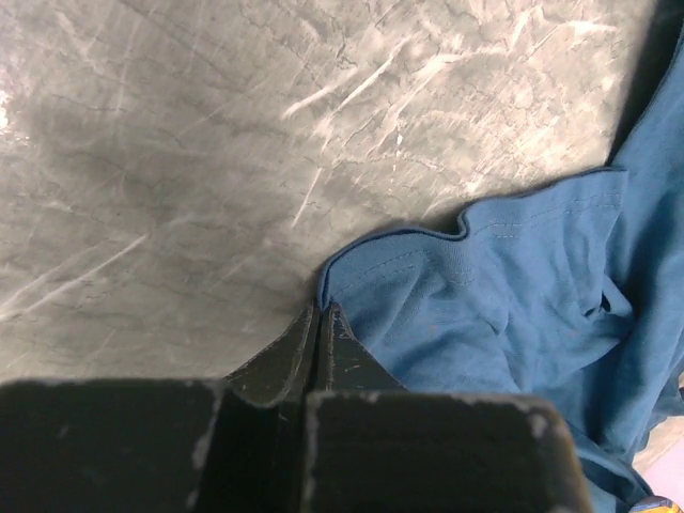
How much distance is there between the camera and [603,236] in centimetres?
19.8

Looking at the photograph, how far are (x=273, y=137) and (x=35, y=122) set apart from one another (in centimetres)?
5.3

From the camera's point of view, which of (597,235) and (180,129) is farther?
(597,235)

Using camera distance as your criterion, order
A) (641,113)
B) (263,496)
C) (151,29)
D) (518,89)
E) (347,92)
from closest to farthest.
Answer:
(263,496)
(151,29)
(347,92)
(518,89)
(641,113)

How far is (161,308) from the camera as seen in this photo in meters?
0.12

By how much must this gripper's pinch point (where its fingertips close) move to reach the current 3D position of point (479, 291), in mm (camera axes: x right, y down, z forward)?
(64, -4, 24)

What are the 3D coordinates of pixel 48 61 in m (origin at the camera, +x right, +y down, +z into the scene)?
(-0.059, -0.040, 0.083)

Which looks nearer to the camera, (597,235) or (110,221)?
(110,221)

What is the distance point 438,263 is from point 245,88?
0.09 m

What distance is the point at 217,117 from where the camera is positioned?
0.10 meters

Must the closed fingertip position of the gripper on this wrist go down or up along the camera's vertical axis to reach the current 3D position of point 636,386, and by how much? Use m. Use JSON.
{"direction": "down", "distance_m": 0.055}

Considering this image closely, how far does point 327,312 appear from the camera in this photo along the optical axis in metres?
0.13

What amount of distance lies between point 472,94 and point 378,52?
0.04m

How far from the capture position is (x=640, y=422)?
0.817ft

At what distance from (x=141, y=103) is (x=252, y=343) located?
0.279 feet

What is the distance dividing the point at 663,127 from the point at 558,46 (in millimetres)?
74

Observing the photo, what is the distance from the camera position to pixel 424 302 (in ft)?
0.55

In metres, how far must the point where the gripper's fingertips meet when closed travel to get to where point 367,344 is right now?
0.02

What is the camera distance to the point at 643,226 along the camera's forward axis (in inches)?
8.19

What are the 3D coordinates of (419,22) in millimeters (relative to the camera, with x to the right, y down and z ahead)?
(22, -65, 113)

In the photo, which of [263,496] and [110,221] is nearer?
[263,496]

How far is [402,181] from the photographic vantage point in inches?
5.49

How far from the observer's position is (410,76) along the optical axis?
12.1 cm

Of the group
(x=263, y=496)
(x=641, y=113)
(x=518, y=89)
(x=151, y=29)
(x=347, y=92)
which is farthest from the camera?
(x=641, y=113)

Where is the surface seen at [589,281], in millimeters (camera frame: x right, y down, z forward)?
(125, 11, 208)

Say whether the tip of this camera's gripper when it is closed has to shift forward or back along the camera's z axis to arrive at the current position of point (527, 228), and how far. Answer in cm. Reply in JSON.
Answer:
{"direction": "forward", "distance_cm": 2.4}

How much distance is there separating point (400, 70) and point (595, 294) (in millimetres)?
166
